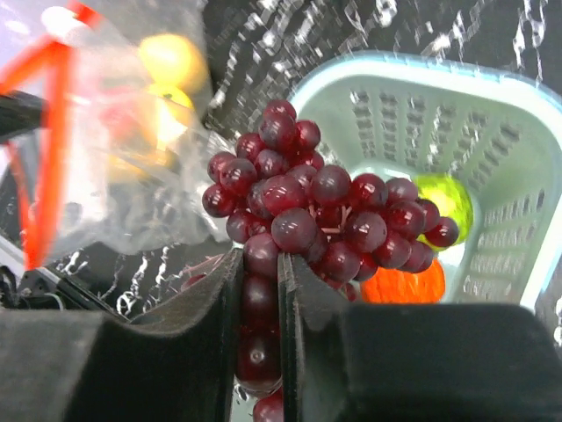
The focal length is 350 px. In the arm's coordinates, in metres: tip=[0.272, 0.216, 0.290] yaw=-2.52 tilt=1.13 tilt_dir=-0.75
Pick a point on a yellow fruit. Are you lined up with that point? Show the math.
Yellow fruit: at (172, 59)
Going straight down, the gripper lands at: (262, 253)
Offset right in the image ~ -0.204 m
Offset up in the image ~ 0.267 m
Image right, in the arm's axes = (cos(yaw), sin(yaw)) = (cos(-2.52), sin(-2.52)) = (-0.813, -0.582)
Image up, in the arm's axes = (-sin(yaw), cos(yaw)) = (0.582, -0.813)
Move = offset right * image right + offset up * image up = -0.204 * (-0.813, -0.582) + 0.267 * (0.582, -0.813) = (0.321, -0.098) m
New position = tip + move = (0.272, 0.216) + (0.321, -0.098) = (0.593, 0.118) m
Length of the move = sqrt(0.321**2 + (-0.098)**2) = 0.336 m
Lined up (within 0.02 m)? 0.336 >= 0.02, so no
